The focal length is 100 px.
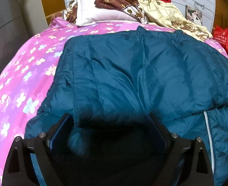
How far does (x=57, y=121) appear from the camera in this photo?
0.350 ft

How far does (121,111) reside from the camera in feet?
0.334

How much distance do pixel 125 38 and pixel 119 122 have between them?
0.383 ft

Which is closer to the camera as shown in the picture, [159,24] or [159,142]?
[159,142]

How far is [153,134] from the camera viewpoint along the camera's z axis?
84 millimetres

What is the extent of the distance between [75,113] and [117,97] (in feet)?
0.156

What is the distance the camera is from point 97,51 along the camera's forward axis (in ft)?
0.399

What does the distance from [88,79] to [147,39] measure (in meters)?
0.106

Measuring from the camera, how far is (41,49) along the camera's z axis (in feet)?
1.041

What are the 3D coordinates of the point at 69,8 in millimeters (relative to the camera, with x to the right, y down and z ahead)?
(-359, -692, 537)

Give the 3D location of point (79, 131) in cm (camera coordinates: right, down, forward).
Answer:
(-3.8, 4.4, 10.3)

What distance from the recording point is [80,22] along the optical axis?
1.493ft

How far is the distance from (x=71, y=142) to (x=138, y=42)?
15.7 centimetres

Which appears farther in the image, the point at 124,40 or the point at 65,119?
the point at 124,40

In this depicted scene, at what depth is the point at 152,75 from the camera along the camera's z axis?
0.109 metres

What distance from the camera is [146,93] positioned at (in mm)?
107

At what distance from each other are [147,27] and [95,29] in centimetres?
26.2

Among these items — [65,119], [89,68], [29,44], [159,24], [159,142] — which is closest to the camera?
[159,142]

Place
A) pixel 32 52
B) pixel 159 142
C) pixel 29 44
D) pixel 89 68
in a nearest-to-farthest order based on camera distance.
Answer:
pixel 159 142
pixel 89 68
pixel 32 52
pixel 29 44

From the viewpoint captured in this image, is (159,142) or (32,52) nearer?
(159,142)

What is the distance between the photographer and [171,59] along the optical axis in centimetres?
11.0

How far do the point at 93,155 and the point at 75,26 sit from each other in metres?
0.651

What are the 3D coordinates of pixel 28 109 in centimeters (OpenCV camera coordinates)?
(-17.1, 3.5, 14.3)
